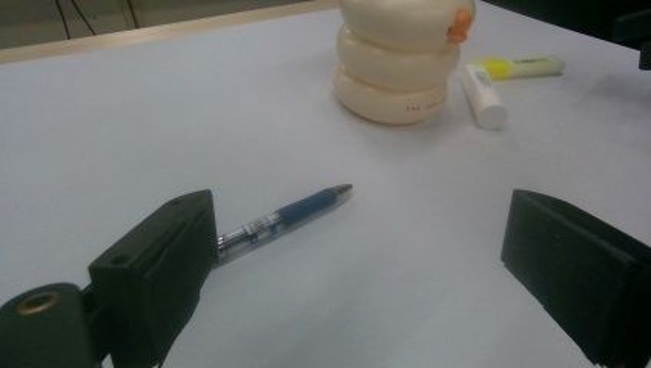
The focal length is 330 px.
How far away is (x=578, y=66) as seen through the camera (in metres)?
0.41

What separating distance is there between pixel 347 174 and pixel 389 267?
7.8cm

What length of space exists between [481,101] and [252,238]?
229 mm

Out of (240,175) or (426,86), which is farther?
(426,86)

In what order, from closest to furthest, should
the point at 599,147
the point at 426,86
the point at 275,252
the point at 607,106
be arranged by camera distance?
the point at 275,252
the point at 426,86
the point at 599,147
the point at 607,106

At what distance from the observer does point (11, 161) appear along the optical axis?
0.739ft

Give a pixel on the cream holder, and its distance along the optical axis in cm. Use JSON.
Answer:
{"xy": [393, 65], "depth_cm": 24.5}

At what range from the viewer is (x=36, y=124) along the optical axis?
10.02 inches

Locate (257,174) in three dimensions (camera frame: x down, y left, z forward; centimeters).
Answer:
(-0.7, 4.8, 23.4)

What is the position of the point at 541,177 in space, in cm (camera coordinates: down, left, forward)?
(-0.6, -16.5, 25.4)

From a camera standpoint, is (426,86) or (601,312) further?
(426,86)

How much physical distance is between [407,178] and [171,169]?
167 mm

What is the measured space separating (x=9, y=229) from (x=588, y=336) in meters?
0.26

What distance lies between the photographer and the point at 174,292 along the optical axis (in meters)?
0.07

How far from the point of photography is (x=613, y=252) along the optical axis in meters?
0.06

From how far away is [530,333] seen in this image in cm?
16.7

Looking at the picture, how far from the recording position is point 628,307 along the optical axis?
0.201 ft

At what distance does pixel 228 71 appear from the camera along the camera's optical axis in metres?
0.34
